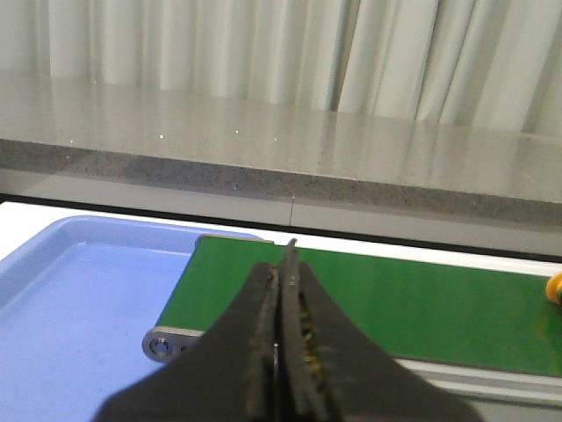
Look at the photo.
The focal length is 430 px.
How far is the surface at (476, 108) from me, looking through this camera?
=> about 120.2 centimeters
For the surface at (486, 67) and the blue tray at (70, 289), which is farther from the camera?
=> the surface at (486, 67)
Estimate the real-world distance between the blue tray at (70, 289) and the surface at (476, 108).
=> about 112.0 centimeters
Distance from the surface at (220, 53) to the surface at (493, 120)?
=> about 76.0 centimeters
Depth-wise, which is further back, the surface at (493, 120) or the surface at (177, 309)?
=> the surface at (493, 120)
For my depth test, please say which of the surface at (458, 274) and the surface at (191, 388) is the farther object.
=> the surface at (458, 274)
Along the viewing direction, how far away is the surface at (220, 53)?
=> about 110.6 centimeters
